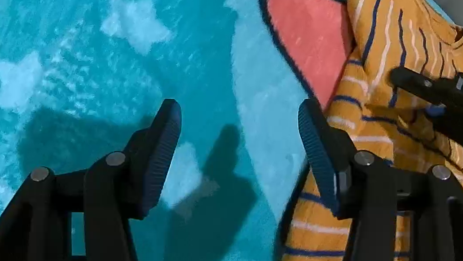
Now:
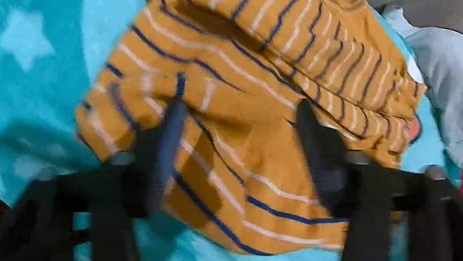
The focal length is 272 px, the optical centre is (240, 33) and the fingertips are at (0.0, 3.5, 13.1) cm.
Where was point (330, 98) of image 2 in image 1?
[457, 148]
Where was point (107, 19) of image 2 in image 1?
[272, 132]
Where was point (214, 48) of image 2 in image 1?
[385, 136]
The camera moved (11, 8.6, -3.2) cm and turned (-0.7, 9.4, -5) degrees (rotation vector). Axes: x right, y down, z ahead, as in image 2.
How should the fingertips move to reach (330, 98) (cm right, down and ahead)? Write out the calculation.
In image 1: (457, 148)
Lens distortion: too large to triangulate
Depth ≈ 30.4 cm
Right of the camera ≈ 10.7 cm
Down from the camera ≈ 7.7 cm
From the fingertips = (right, down, depth) - fingertips = (10.7, 7.7, 30.4) - (0.0, 3.5, 13.1) = (10.7, 4.2, 17.3) cm
Would the fingertips close on that exact spot? no
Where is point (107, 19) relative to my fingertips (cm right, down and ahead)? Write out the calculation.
In image 1: (272, 132)
Lens distortion: too large to triangulate
Depth ≈ 22.7 cm
Right of the camera ≈ -12.2 cm
Down from the camera ≈ -1.3 cm
From the fingertips = (right, down, depth) - fingertips = (-12.2, -1.3, 22.7) - (0.0, 3.5, 13.1) = (-12.2, -4.8, 9.6) cm
Would the fingertips close on that exact spot? no
